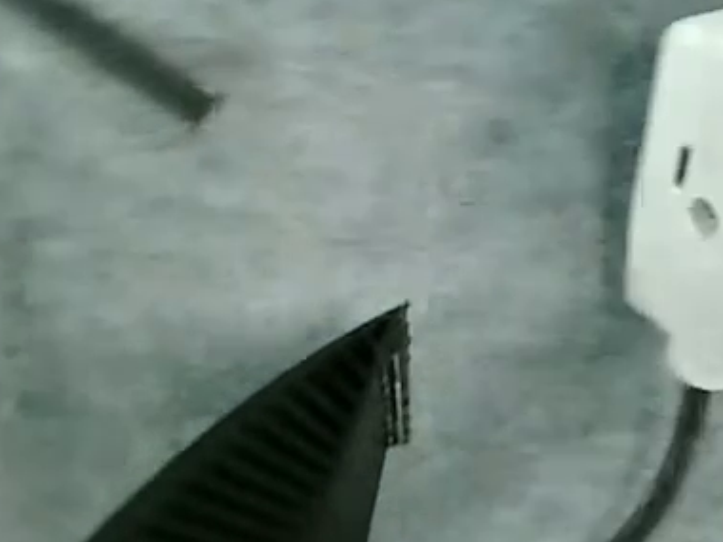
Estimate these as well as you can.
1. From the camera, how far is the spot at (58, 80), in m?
Approx. 0.129 m.
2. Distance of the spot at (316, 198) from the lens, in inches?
Approx. 5.4 in.
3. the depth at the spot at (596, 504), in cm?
Approx. 16.3 cm.
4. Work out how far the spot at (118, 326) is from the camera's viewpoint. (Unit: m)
Approx. 0.151 m.
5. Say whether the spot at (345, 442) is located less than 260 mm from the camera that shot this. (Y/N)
Y.
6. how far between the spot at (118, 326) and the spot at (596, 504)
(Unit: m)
Approx. 0.093 m.
